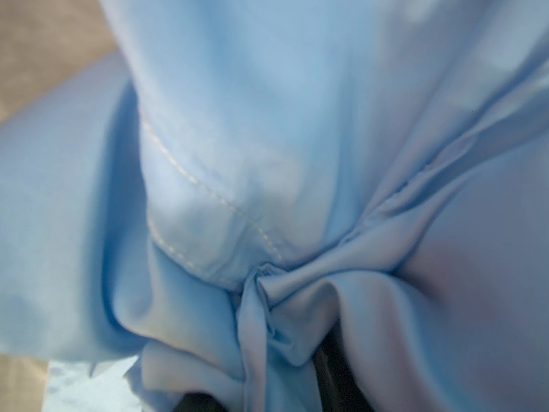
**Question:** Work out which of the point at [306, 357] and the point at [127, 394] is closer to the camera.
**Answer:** the point at [306, 357]

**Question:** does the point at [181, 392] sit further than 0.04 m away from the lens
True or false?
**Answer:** true

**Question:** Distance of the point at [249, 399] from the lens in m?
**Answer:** 0.068 m

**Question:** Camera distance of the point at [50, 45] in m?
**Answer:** 0.086 m

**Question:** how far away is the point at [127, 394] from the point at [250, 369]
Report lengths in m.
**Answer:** 0.072 m

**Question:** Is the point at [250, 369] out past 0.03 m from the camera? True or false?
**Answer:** true

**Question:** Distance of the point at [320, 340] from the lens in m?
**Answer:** 0.079 m

